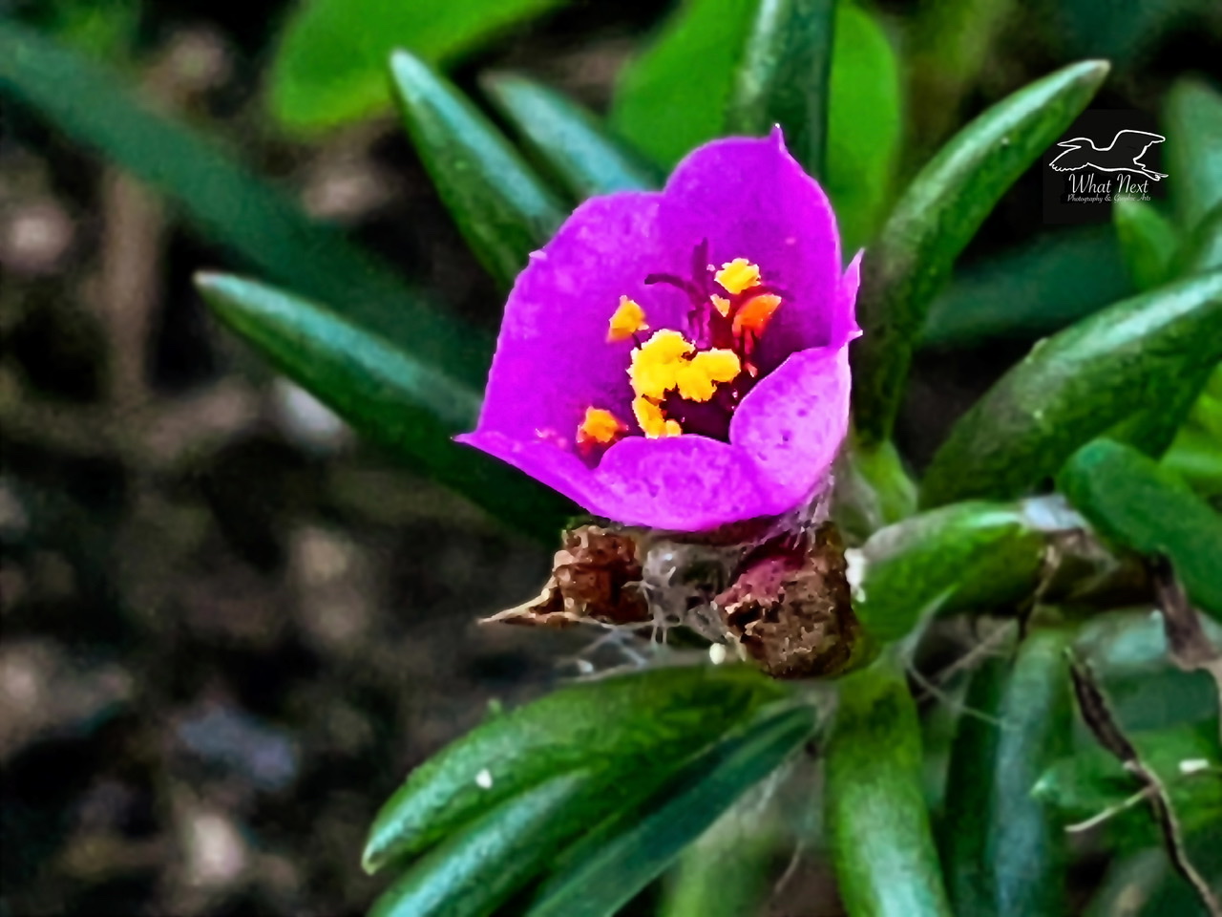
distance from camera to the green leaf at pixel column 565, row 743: 6.4 cm.
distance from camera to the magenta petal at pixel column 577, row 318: 5.7 cm.
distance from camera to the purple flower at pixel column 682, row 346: 5.7 cm.
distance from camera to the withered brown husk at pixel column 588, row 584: 5.5 cm.
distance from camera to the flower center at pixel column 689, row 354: 5.7 cm.
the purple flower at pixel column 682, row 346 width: 1.1 cm.
